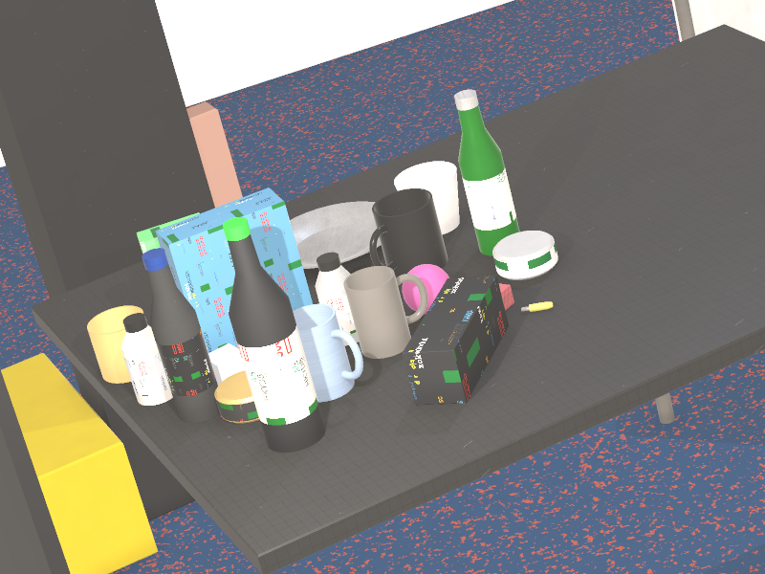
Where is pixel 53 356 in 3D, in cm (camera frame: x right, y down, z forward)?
(-72.1, 15.2, 555.6)

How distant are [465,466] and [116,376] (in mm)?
609

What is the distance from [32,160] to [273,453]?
1493 millimetres

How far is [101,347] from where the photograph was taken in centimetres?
338.9

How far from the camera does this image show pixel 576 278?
3.37 m

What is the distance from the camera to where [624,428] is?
15.452 ft

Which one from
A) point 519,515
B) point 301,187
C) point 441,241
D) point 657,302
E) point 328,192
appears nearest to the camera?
point 657,302

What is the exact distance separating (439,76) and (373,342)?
3269 millimetres

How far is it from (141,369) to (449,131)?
293.0cm

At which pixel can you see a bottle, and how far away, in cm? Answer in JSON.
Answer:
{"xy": [144, 362], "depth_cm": 329.9}

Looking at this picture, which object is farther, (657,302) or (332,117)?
(332,117)

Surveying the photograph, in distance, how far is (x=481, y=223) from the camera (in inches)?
136.59

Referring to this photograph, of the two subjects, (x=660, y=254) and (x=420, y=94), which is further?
(x=420, y=94)

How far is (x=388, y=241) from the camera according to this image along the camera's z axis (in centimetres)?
346.5

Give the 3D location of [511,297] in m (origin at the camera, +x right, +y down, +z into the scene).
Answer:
(0.169, 0.013, 3.341)

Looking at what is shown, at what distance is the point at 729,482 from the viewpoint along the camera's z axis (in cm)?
445.9

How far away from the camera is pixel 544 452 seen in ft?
15.42

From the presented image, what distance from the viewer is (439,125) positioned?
6203 mm
